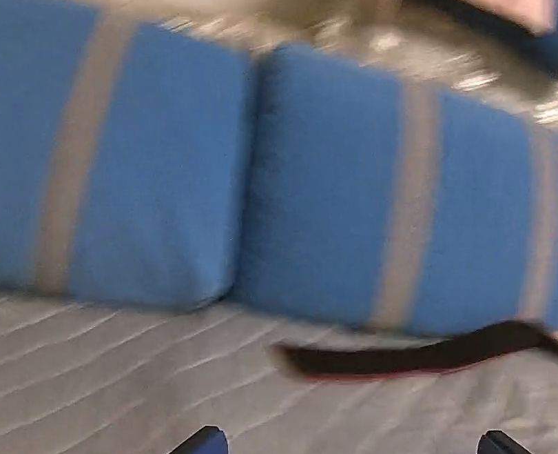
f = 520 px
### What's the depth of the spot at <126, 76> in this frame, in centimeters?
56.0 cm

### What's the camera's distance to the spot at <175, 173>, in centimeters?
57.7 cm

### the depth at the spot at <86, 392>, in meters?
0.408 m

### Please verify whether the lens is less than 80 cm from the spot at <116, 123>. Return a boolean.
True

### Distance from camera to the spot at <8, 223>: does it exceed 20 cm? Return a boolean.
True

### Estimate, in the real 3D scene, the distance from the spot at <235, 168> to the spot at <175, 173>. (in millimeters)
80 mm

